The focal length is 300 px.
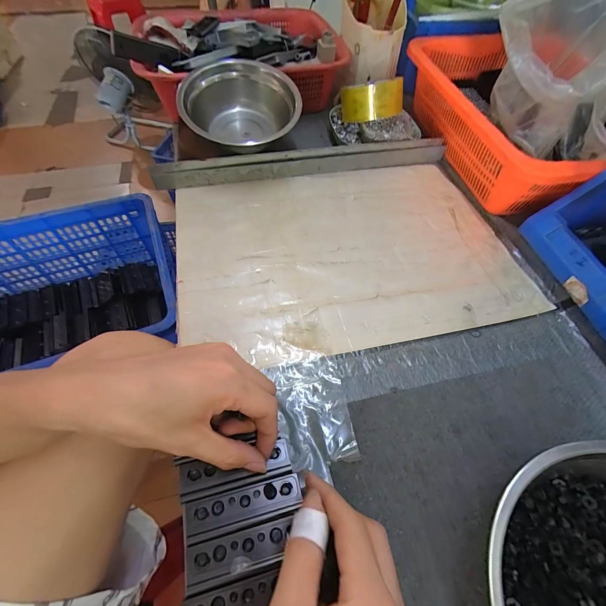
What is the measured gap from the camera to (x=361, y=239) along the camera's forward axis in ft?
1.36

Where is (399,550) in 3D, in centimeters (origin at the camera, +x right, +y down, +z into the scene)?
(7.6, 19.4, 23.7)

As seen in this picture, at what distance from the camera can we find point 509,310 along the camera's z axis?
36.2 centimetres

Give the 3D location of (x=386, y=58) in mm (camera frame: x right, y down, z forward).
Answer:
(143, -419, 520)

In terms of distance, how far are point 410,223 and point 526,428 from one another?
0.943 ft

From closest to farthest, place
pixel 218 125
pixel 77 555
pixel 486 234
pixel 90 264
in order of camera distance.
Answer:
pixel 77 555
pixel 486 234
pixel 218 125
pixel 90 264

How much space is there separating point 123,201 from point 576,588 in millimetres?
808

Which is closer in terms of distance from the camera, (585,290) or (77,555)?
(77,555)

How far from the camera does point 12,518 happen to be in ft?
0.77

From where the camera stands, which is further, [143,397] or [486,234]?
[486,234]

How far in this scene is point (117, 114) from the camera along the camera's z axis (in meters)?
1.56

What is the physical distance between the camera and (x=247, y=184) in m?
0.47

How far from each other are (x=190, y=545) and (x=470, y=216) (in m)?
0.50

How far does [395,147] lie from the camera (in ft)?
1.59

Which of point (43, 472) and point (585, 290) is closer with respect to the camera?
point (43, 472)

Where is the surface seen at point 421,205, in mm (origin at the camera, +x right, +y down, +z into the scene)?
(179, -147, 457)

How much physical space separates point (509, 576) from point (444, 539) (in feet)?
0.14

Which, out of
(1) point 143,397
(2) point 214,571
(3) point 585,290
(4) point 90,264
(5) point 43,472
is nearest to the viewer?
(1) point 143,397

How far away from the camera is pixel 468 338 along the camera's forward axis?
1.119ft

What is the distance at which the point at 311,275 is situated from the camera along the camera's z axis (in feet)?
1.24

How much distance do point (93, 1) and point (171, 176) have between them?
188.3 cm

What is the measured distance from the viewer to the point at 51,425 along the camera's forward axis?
7.49 inches

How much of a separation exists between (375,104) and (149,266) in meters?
0.62
